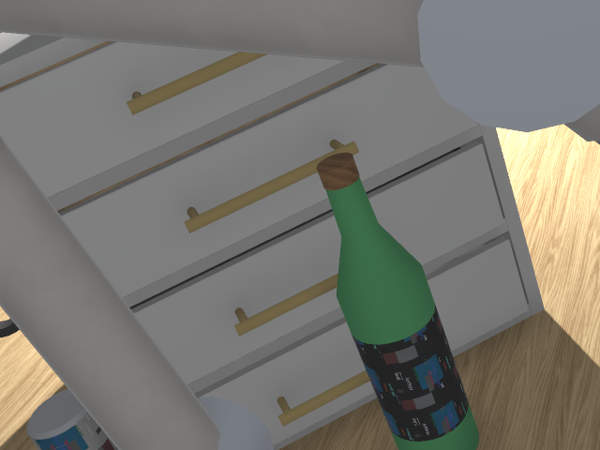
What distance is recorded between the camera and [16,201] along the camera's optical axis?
0.53 metres

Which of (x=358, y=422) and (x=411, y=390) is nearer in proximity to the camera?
(x=411, y=390)

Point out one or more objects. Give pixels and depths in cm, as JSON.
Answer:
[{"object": "bottle", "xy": [395, 323], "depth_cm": 63.3}]

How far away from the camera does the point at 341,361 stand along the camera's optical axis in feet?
2.56

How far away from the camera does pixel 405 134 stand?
71.9cm

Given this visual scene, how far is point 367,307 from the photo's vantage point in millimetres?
629

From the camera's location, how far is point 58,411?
809 mm

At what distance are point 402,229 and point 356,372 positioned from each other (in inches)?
6.11

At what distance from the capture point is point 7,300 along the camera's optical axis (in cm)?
55.0

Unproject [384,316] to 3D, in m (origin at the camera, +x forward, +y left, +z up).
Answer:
(0.629, -0.068, -0.073)

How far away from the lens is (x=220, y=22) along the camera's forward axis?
39.1cm

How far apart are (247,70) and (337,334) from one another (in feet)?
0.90

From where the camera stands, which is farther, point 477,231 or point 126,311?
point 477,231

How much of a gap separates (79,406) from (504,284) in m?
0.45

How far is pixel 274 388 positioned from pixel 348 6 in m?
0.48

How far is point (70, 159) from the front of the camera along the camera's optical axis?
0.64 meters

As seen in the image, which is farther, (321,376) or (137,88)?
(321,376)

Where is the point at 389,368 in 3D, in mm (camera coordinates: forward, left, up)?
(655, -75, -120)
